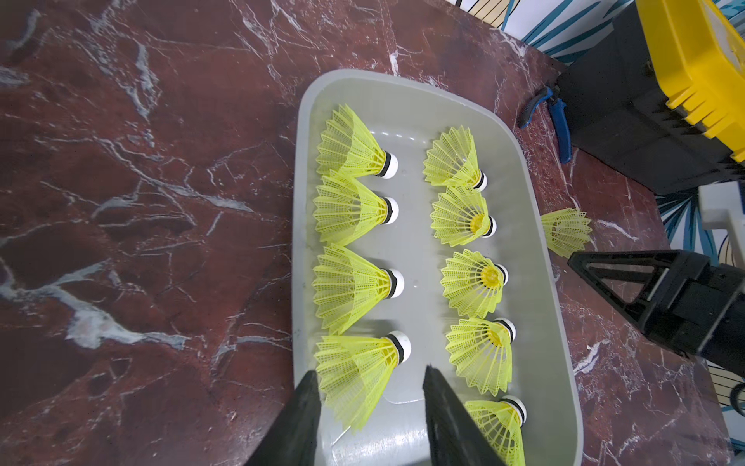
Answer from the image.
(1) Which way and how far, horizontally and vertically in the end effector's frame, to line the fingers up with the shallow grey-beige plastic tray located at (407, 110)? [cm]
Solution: 4 cm to the right and 7 cm up.
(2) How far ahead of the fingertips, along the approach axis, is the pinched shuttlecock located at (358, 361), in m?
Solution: About 0.06 m.
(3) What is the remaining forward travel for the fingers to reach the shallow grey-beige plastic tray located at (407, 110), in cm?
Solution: About 24 cm.
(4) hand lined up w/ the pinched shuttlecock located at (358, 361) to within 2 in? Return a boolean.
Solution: False
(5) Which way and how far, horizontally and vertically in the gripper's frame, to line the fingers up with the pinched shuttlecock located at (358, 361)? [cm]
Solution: 1 cm to the left and 7 cm down.
